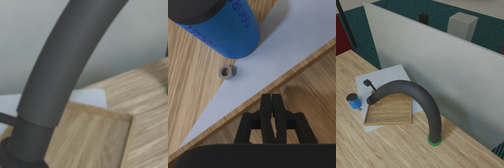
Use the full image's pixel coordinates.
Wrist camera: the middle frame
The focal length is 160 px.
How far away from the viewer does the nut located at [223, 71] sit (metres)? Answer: 0.243 metres or so.
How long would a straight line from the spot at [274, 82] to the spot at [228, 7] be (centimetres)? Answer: Just about 9.5 centimetres.
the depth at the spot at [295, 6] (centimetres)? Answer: Looks like 23.1 centimetres.
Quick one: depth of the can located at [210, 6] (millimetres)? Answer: Somewhere near 137 millimetres.
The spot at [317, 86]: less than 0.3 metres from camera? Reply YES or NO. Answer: YES
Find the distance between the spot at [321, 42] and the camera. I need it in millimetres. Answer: 214 millimetres or so.
